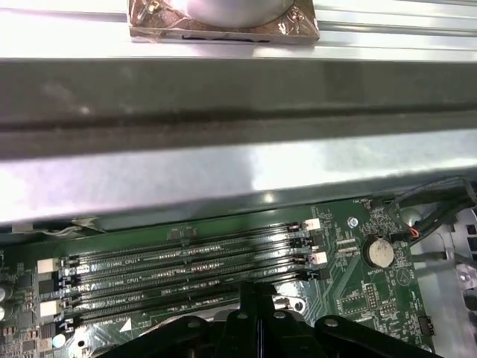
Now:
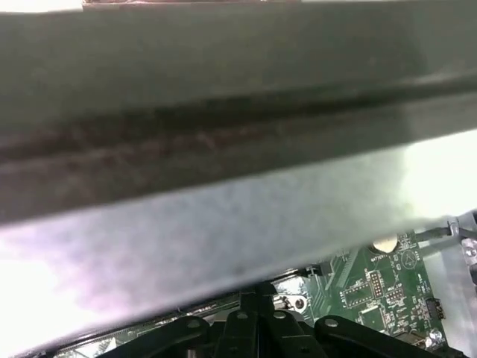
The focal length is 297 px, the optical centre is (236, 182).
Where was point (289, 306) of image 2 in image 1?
[289, 307]
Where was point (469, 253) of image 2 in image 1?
[463, 278]
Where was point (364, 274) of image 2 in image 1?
[360, 286]
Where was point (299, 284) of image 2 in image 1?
[300, 288]
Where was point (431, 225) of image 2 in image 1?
[428, 247]
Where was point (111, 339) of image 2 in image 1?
[127, 319]
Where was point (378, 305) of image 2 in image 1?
[372, 316]
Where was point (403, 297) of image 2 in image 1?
[396, 311]
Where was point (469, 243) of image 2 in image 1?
[463, 268]
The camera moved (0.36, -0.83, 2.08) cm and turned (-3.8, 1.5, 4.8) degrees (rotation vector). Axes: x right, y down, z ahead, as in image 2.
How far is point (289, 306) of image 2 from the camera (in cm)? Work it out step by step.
Same point in image 1: (289, 307)
Lens distortion: small
Corrected for the turn = (289, 307) rotated by (3.8, -1.5, -4.8) degrees = (289, 280)
Parallax in y = 280 - 306 = -26 px
Pixels from centre = 280 - 182 = 98 px
Depth = (focal length · move down - pixels from centre · move ahead) / parallax = (297 · (-0.83) - 98 · 2.08) / (-26) = (-246.51 - 203.84) / (-26) = -450.35 / (-26) = 17.3 cm
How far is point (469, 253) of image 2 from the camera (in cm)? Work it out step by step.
Same point in image 1: (463, 278)
Lens distortion: small
Corrected for the turn = (463, 278) rotated by (3.8, -1.5, -4.8) degrees = (453, 237)
Parallax in x = 453 - 469 = -16 px
Pixels from centre = 453 - 236 = 217 px
Depth = (focal length · move right - pixels from centre · move ahead) / parallax = (297 · 0.36 - 217 · 2.08) / (-16) = (106.92 - 451.36) / (-16) = -344.44 / (-16) = 21.5 cm
